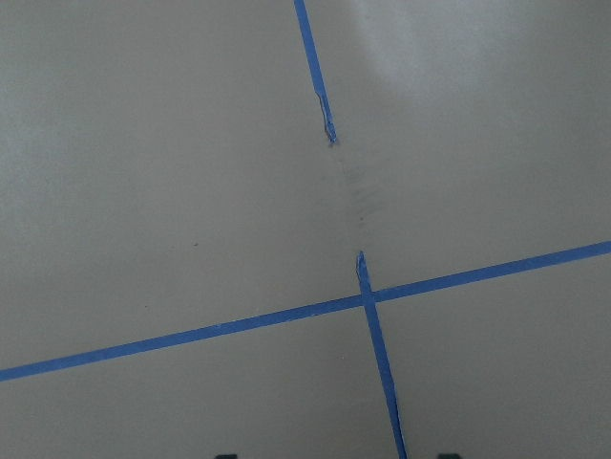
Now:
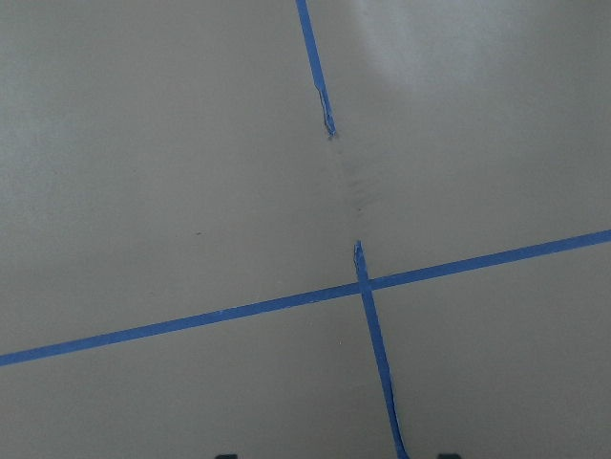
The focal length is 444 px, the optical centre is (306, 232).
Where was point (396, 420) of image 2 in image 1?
[401, 437]
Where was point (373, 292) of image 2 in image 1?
[377, 304]
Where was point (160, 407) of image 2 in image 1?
[157, 425]
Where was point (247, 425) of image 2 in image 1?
[247, 443]
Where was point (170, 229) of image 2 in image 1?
[166, 241]
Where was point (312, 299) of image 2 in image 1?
[314, 312]
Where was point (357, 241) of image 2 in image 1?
[359, 252]
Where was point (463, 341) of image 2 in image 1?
[470, 355]
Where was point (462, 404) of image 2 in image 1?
[469, 420]
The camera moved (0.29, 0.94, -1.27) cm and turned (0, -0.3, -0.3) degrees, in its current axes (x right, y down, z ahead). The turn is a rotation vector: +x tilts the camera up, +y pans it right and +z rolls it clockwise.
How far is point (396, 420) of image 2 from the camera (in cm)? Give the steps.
In image 1: (401, 437)
Lens distortion: small
Without the rotation = (401, 437) rotated by (0, 0.3, 0.3) degrees = (402, 438)
Parallax in y = 438 - 420 = 18 px
Pixels from centre = 438 - 232 = 206 px
Depth = (focal length * move down - pixels from centre * move ahead) / parallax = (444 * 0.94 - 206 * (-1.27)) / 18 = (417.36 - (-261.62)) / 18 = 678.98 / 18 = 37.7 cm
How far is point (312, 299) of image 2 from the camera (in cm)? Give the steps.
In image 1: (314, 312)
Lens distortion: small
Without the rotation = (314, 312) rotated by (0, 0.3, 0.3) degrees = (316, 312)
Parallax in y = 312 - 299 = 13 px
Pixels from centre = 312 - 232 = 80 px
Depth = (focal length * move down - pixels from centre * move ahead) / parallax = (444 * 0.94 - 80 * (-1.27)) / 13 = (417.36 - (-101.6)) / 13 = 518.96 / 13 = 39.9 cm
